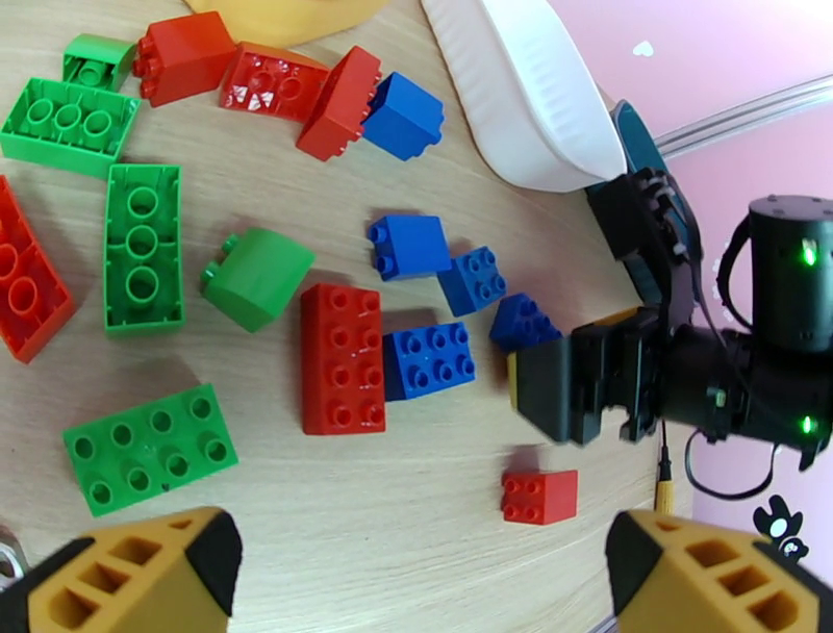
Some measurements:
Stitching this image onto the right end of a panorama, would the yellow container seen at <270, 23> sit nearer the stitch line than the far edge? Answer: Yes
If you flipped this picture across its vertical axis, on which side of the red lego seen at <343, 368> would the green brick seen at <131, 456> be: right or left? Answer: Right
In a camera frame with z pointing forward, is the z-offset from the red lego seen at <343, 368> to the green brick seen at <131, 456> positive or negative? Answer: Negative
Which way should the gripper drift, left or right, to steer clear of the green brick seen at <131, 456>? Answer: Right
